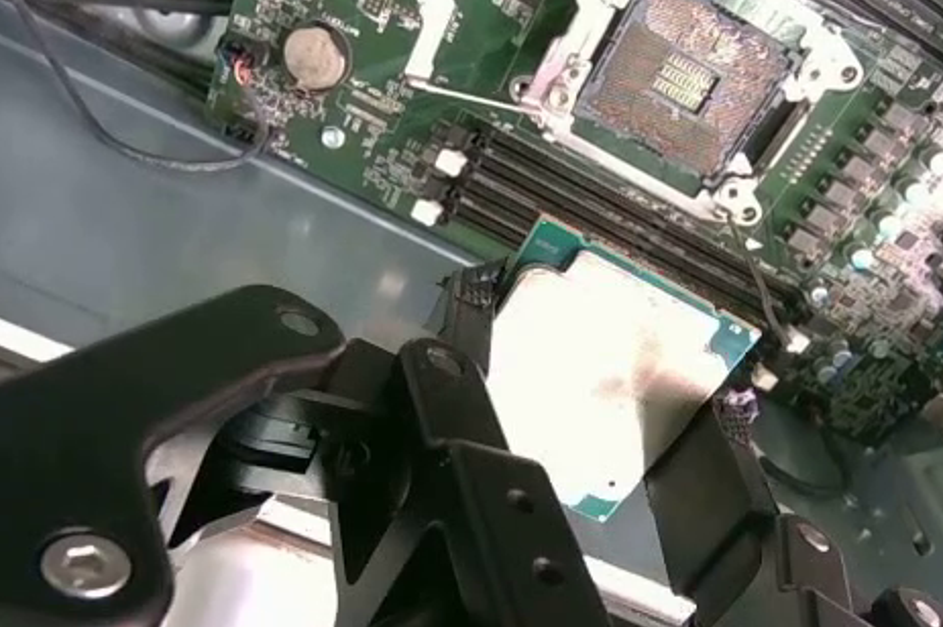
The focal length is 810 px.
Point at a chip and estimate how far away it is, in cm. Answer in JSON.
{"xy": [685, 80], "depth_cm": 26.9}
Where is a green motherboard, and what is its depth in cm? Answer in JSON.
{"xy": [852, 112], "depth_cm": 27.5}
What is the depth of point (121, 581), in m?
0.07
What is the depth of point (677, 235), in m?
0.30
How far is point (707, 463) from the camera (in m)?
0.15
